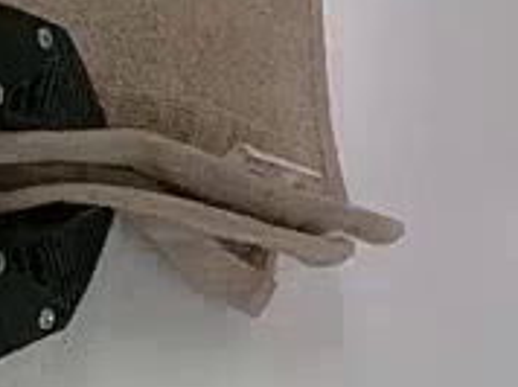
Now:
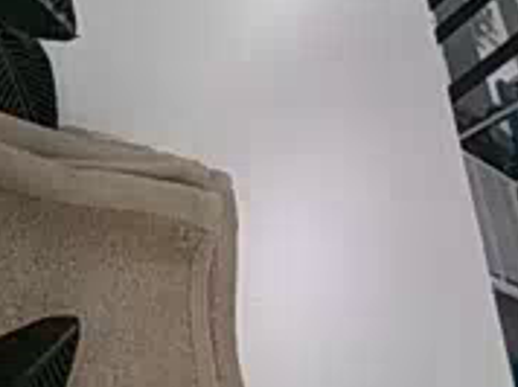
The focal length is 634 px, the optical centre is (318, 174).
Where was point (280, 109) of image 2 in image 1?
out of view
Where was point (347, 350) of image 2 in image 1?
out of view
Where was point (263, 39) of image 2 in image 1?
out of view
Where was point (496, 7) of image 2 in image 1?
out of view
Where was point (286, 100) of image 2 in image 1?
out of view
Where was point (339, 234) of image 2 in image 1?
out of view
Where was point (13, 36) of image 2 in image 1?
out of view
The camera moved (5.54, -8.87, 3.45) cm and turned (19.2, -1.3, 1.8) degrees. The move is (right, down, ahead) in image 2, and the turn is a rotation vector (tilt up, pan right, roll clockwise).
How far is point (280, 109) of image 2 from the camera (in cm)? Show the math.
Same point in image 1: out of view, so can't triangulate
Depth by eye ≈ 44.3 cm
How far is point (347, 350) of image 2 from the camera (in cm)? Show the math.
Same point in image 1: out of view, so can't triangulate
Depth by eye ≈ 36.4 cm
